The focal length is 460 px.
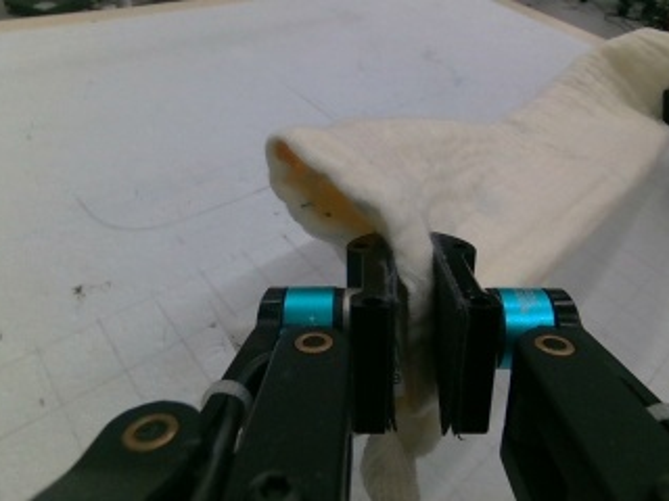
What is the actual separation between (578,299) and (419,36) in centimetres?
29.3

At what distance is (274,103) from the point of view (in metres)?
0.287

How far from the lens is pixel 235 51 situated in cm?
33.4

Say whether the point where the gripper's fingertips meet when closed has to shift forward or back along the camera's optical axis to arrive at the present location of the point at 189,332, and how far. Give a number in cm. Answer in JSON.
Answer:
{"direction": "forward", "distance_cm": 5.5}

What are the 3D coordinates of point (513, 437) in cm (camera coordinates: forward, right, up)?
(7.2, 2.9, -3.1)

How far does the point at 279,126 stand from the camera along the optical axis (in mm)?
269

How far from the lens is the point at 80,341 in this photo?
16.1cm

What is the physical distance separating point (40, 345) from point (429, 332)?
0.447ft

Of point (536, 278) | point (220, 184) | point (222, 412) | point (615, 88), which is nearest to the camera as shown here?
point (222, 412)

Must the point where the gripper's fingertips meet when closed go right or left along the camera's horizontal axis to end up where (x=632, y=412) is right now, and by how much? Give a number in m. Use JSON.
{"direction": "right", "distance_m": 0.022}

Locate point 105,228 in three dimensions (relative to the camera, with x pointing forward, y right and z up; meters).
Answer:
(0.200, -0.098, 0.009)

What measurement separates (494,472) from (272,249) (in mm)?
120

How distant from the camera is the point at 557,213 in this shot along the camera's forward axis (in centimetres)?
18.5

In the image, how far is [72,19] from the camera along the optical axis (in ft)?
1.144

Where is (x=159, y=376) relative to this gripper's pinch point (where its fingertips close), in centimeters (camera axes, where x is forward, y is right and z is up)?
(4.2, -7.5, -3.5)

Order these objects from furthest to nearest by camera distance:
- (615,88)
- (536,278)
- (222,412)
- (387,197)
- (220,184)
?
(615,88)
(220,184)
(536,278)
(387,197)
(222,412)

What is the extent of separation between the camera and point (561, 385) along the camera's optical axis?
0.061 m

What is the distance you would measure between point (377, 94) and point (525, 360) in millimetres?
273

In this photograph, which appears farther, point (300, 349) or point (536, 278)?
point (536, 278)

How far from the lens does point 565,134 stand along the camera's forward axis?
224mm

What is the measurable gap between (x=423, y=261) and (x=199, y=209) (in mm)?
144

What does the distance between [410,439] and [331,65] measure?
0.967ft

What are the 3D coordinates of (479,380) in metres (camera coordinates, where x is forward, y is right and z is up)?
(0.078, 0.026, -0.023)

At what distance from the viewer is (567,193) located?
7.67 inches

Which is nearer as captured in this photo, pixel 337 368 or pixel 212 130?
pixel 337 368

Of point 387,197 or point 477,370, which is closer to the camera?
point 477,370

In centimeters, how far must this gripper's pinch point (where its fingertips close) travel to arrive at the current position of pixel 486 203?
8.5
